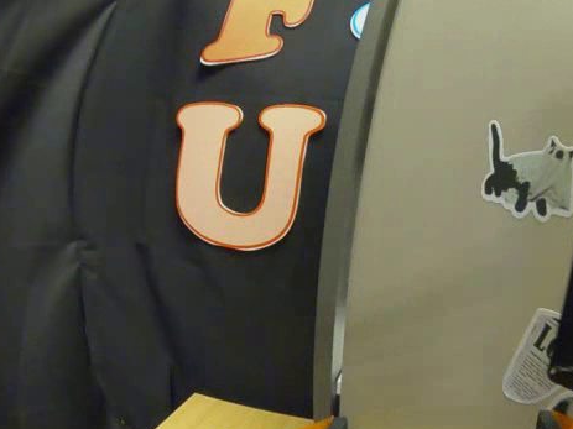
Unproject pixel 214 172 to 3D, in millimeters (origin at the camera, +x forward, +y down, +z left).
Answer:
(786, -94, 148)

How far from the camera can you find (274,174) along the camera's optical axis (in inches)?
29.32

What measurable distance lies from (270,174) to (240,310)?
31.2 centimetres

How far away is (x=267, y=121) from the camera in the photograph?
745mm

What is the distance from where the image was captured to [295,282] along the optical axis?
2.458ft

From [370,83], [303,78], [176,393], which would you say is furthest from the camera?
[176,393]

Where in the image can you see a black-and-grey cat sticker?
[532, 174]

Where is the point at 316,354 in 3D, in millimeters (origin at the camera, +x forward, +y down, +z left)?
(303, 126, -18)

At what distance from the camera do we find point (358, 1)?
2.373 ft

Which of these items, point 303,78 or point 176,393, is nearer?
point 303,78

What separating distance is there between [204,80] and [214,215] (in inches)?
12.57

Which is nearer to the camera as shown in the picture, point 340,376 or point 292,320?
point 340,376

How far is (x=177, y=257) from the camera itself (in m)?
0.84

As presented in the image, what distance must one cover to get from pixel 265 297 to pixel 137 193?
15.21 inches

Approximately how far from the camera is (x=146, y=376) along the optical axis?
882 mm

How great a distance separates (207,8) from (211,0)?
0.03 m

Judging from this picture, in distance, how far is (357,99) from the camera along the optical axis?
27.6cm

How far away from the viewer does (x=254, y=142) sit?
758mm
